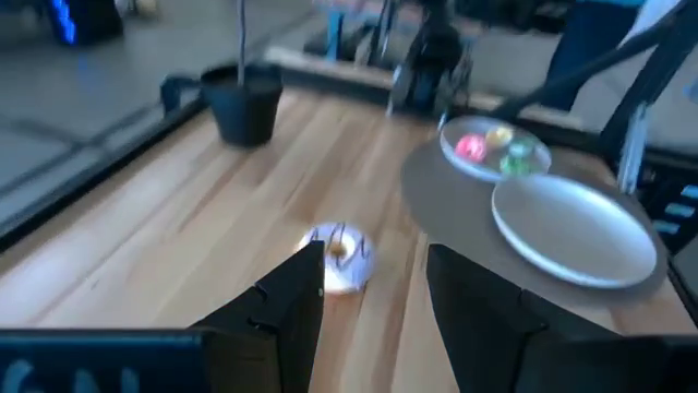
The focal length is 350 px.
In this image, the depth of the empty beige plate located at (578, 223) is roughly 0.51 metres.
The surface at (159, 24) sits 3.82 metres from the camera.
In the depth comparison of the surface at (74, 33) and the surface at (100, 307), the closer one is the surface at (100, 307).
The surface at (131, 105) has a depth from the camera of 2.43 metres.
A straight line from the surface at (159, 24) to the surface at (338, 166) would be 4.28 metres long.
Depth-wise, of the surface at (358, 360) and the surface at (338, 166), the nearer is the surface at (358, 360).
The picture puts the surface at (101, 104) at a depth of 2.40 metres.
